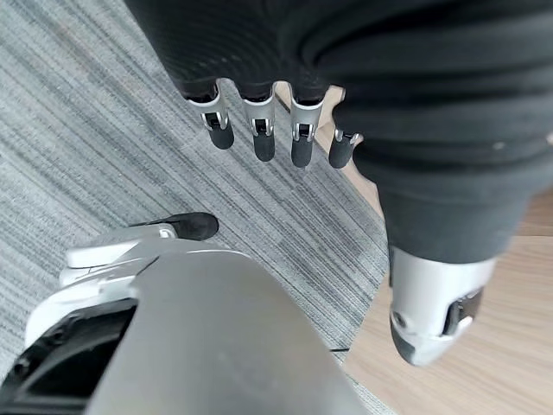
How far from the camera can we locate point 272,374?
0.224 ft

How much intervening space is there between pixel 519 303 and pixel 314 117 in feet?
1.714

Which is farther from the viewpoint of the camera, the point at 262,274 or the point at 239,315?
the point at 262,274

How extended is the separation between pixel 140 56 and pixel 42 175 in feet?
0.935

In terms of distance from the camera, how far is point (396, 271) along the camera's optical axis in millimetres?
76

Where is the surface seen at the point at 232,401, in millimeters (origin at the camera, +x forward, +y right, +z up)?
(61, -11, -40)

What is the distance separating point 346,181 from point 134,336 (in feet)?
2.270

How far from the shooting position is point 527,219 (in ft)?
1.701

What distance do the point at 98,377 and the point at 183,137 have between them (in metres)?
0.560

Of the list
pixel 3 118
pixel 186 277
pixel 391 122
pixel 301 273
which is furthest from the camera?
pixel 301 273

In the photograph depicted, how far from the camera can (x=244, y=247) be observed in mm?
616

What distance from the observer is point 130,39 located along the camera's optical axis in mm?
521

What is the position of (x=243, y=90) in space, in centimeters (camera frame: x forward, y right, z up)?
(12.9, -1.8, 6.3)

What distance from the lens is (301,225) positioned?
0.670m

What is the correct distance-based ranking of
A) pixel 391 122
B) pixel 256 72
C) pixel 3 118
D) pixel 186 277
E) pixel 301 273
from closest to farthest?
pixel 391 122, pixel 256 72, pixel 186 277, pixel 3 118, pixel 301 273

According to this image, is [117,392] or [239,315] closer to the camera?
[117,392]

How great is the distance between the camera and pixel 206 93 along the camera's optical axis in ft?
0.404

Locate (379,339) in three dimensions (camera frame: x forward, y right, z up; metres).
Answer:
(0.617, 0.223, -0.264)

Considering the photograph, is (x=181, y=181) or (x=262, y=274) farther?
(x=181, y=181)

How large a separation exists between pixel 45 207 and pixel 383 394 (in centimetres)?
72.6

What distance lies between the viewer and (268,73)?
76mm

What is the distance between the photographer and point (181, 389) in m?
0.062

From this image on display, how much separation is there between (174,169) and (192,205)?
0.260 feet
